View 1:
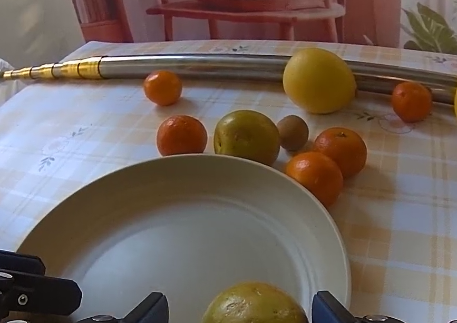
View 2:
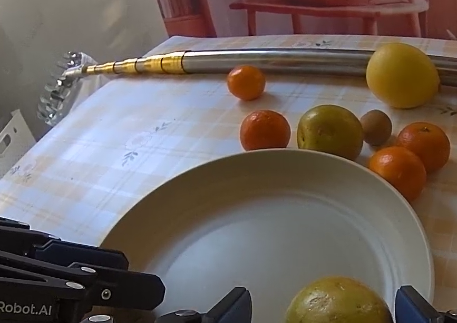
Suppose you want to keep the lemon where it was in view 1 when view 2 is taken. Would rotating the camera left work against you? Yes
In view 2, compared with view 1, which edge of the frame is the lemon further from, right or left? Left
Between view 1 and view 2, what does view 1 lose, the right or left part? Left
